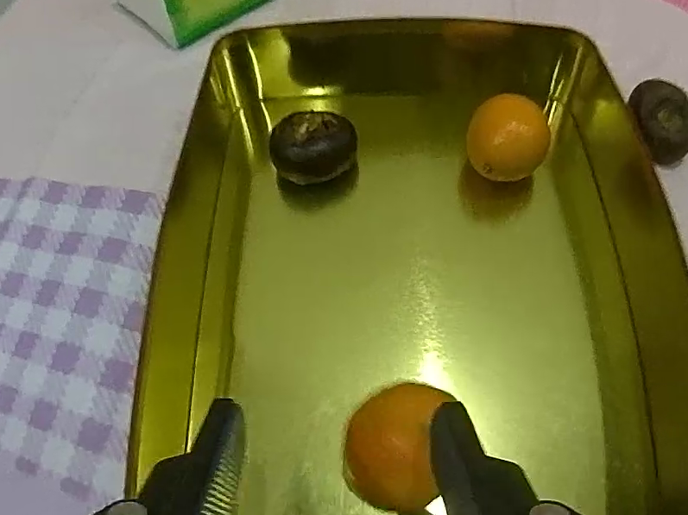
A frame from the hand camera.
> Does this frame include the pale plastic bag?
Nope
> Ignore everything else; how wide is the dark fruit at x=312, y=141?
About 3.8 centimeters across.
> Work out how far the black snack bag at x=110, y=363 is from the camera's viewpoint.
I can't spot any black snack bag.
> Point to an orange, then give the depth in cm.
x=507, y=136, 20.4 centimeters
> Locate the gold tin tray with one point.
x=193, y=225
